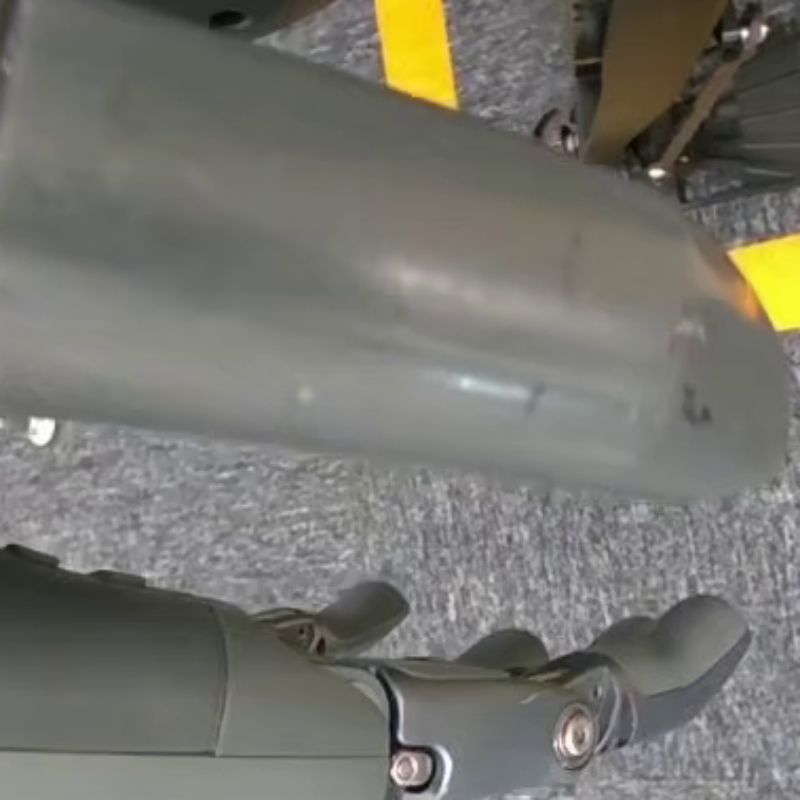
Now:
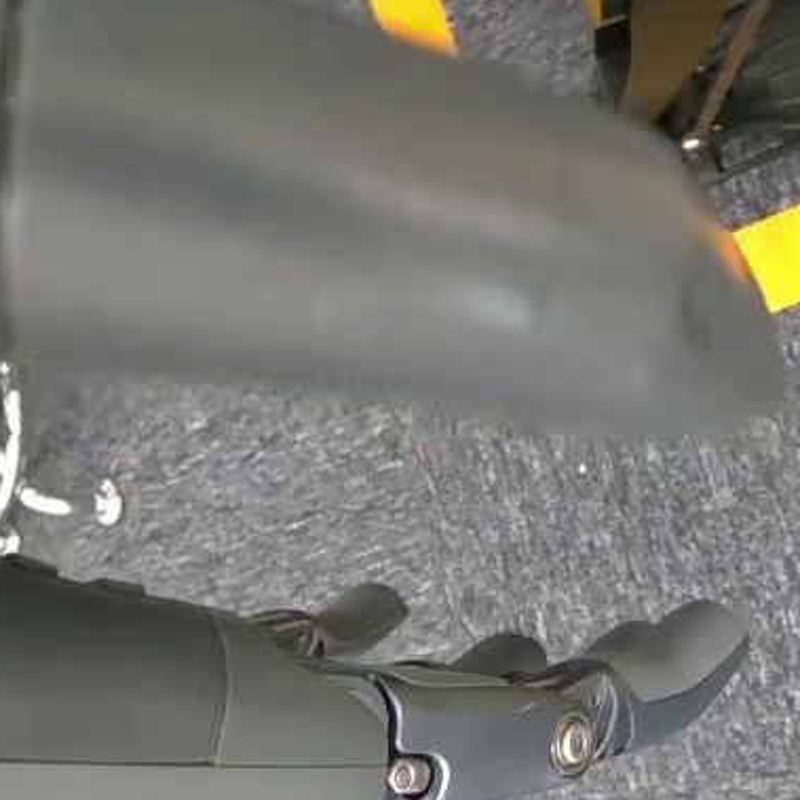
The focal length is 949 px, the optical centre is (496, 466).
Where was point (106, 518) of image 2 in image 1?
[38, 439]
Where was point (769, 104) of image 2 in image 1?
[737, 145]
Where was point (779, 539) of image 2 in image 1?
[686, 560]
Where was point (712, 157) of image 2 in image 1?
[676, 186]
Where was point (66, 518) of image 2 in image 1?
out of view
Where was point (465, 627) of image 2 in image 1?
hidden
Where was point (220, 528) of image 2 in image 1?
[152, 467]
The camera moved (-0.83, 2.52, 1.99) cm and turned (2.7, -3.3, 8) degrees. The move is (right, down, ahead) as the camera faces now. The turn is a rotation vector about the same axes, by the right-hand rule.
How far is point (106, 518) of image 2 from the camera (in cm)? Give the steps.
In image 1: (38, 439)
Lens distortion: small
Corrected for the turn = (38, 439) rotated by (-2.7, 3.3, -8) degrees = (107, 542)
Disparity in y = 542 - 518 = 24 px
Pixels from centre = 542 - 466 = 76 px
Depth = (focal length * move down - pixels from centre * move ahead) / disparity = (949 * 2.52 - 76 * 1.99) / 24 = (2391.48 - 151.24) / 24 = 2240.24 / 24 = 93.3 cm
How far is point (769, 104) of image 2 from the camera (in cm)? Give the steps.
In image 1: (737, 145)
Lens distortion: small
Corrected for the turn = (737, 145) rotated by (-2.7, 3.3, -8) degrees = (747, 156)
Disparity in y = 156 - 104 = 52 px
Pixels from centre = 156 - 466 = -310 px
Depth = (focal length * move down - pixels from centre * move ahead) / disparity = (949 * 2.52 - (-310) * 1.99) / 52 = (2391.48 - (-616.9)) / 52 = 3008.38 / 52 = 57.9 cm
